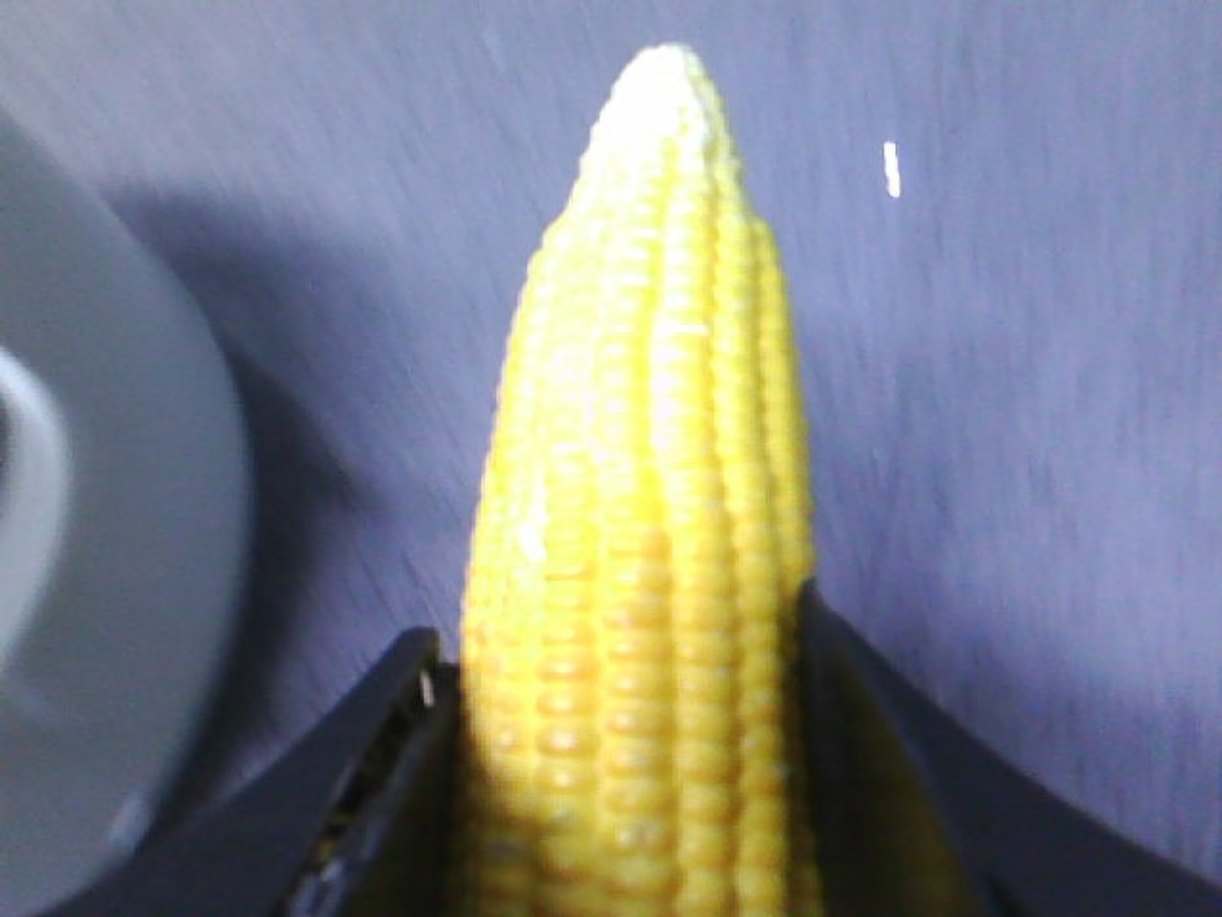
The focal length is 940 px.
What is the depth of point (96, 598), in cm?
18.3
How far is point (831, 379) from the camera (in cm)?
28.0
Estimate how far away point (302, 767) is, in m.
0.079
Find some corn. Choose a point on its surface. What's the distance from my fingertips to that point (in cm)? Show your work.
Where the fingertips would meet: at (629, 694), depth ~ 11.7 cm
Corn: at (642, 554), depth ~ 9.6 cm
Forward = object depth - fingertip depth = 9.6 - 11.7 = -2.1 cm
Right of the fingertips ~ 0.1 cm
Down from the fingertips ~ -2.0 cm
Straight-line distance = sqrt(forward**2 + right**2 + down**2) = sqrt((-2.1)**2 + 0.1**2 + (-2.0)**2) = 2.9 cm
